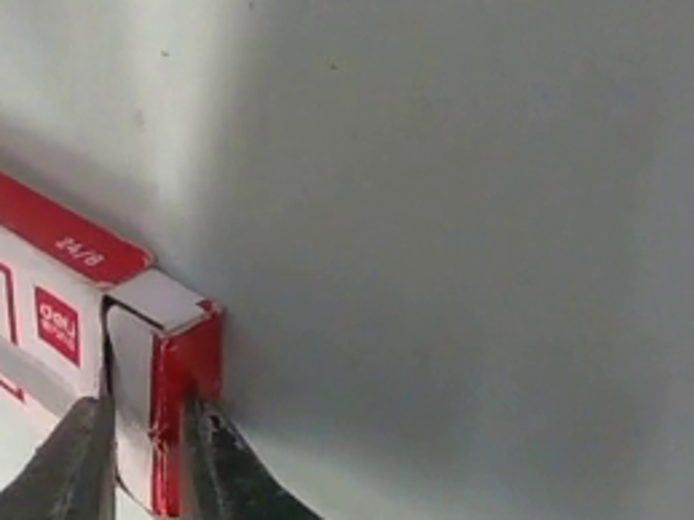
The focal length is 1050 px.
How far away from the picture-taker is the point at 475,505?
4.69 inches

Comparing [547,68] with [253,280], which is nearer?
[547,68]

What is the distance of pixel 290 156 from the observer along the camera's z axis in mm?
115

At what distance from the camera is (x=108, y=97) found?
5.19 inches

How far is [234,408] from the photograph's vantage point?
0.14m

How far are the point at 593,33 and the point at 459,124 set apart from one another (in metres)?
0.02

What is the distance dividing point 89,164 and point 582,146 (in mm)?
72

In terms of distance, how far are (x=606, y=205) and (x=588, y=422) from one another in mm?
23

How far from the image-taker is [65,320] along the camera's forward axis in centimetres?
14.3

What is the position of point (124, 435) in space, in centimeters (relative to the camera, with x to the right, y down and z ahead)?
(-3.1, 2.5, 14.5)

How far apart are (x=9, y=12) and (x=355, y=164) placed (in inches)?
2.33

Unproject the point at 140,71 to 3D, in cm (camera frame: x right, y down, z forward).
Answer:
(-2.5, -2.3, 12.6)

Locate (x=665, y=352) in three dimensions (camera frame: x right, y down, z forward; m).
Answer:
(0.027, 0.008, 0.096)

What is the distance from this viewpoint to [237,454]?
11.5cm

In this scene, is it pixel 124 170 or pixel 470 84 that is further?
pixel 124 170

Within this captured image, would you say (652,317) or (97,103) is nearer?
(652,317)

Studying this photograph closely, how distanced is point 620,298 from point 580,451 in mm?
18

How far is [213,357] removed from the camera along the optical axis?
0.448 ft

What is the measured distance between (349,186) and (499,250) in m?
0.02

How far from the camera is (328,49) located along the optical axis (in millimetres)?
106

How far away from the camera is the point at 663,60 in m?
0.09
